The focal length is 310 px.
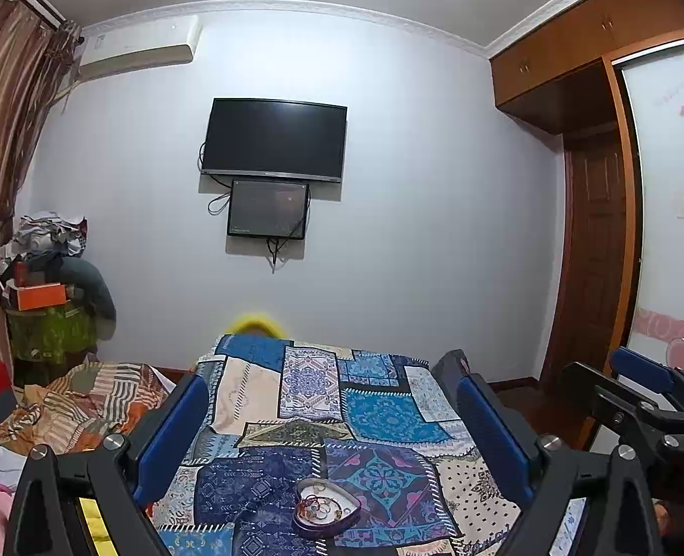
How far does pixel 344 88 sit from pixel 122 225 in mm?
1493

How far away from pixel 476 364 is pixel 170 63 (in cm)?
282.5

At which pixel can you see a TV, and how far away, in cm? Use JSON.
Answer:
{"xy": [274, 140], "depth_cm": 146.4}

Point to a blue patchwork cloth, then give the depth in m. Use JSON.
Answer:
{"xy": [382, 409], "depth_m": 0.814}

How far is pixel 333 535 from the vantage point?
319 millimetres

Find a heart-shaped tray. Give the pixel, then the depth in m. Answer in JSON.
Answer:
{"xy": [350, 516], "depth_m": 0.336}

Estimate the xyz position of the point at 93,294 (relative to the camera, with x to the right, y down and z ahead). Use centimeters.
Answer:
(-133.0, 7.5, 125.8)

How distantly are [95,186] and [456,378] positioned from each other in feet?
7.976

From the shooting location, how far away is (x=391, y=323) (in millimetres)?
1781

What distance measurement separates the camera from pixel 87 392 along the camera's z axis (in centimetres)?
76.1

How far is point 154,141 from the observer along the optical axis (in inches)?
54.71

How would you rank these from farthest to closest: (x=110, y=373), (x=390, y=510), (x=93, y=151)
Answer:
(x=93, y=151) → (x=110, y=373) → (x=390, y=510)

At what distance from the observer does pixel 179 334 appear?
60.90 inches

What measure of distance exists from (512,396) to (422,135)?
1918 millimetres

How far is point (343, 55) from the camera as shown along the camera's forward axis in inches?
60.22

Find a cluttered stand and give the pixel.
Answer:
(53,293)

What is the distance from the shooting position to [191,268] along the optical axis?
1524mm

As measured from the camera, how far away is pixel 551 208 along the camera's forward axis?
1.941 metres

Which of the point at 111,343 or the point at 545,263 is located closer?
the point at 111,343

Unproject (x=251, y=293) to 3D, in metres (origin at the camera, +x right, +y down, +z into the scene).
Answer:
(-0.487, 0.080, 1.607)

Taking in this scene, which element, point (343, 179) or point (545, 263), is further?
point (545, 263)
